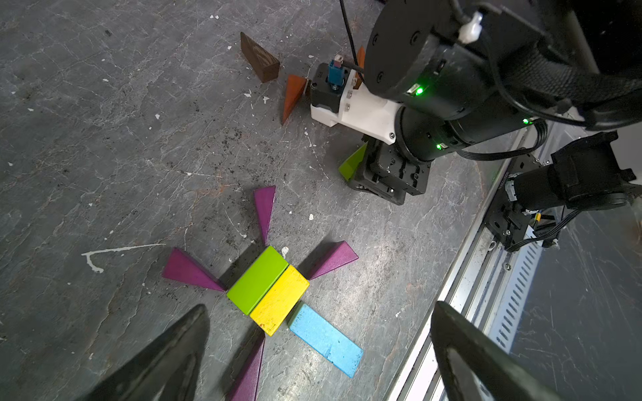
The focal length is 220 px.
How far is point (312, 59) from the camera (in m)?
0.359
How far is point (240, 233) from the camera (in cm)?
25.9
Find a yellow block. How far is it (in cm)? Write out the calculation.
Position in the image: (280, 299)
Edge pixels: (268, 291), (291, 309)
Size in pixels = sqrt((291 - 268)**2 + (309 - 291)**2) = 29 px
True size ~ 2.9 cm
Distance = focal length * true size / size in pixels = 220 * 2.9 / 29 = 22.0 cm
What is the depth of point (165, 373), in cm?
7.0
